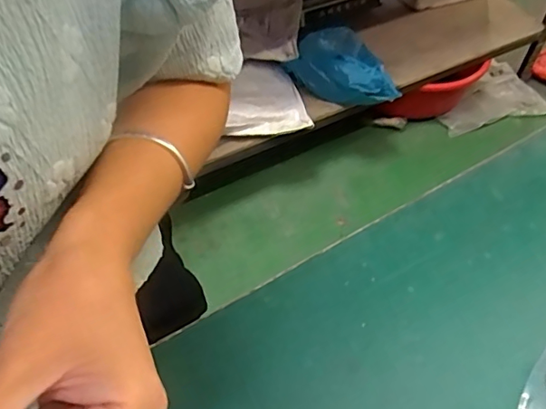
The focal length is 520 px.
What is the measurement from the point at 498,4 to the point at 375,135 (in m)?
0.588

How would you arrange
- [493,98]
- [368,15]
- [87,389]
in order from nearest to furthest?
[87,389] → [368,15] → [493,98]

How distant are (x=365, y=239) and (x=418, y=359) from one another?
8.1cm

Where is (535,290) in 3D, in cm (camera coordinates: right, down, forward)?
(16.6, 5.5, 31.7)

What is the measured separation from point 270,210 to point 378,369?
99.7 centimetres

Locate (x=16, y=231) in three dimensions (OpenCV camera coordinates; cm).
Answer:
(-11.3, 1.2, 23.3)

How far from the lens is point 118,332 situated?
196 mm

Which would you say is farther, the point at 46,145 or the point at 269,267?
the point at 269,267

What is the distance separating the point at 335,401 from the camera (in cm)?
26.2

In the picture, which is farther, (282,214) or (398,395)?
(282,214)

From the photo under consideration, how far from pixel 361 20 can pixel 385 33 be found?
0.310 feet

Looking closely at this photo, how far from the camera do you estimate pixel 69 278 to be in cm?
20.1

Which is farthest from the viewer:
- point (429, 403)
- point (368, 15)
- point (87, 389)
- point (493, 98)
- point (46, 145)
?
point (493, 98)

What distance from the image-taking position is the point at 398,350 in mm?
284

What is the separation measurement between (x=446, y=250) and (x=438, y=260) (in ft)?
0.033

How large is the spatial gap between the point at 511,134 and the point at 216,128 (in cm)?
140.6

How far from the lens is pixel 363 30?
148.6cm

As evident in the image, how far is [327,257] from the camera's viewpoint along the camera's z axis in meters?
0.317

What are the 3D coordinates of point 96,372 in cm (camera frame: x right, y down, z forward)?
(-6.2, 6.0, 18.3)

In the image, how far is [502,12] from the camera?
156.6 centimetres

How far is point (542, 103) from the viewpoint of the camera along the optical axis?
5.193ft

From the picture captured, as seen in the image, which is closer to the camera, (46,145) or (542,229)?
(46,145)

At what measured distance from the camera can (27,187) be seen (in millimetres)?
222
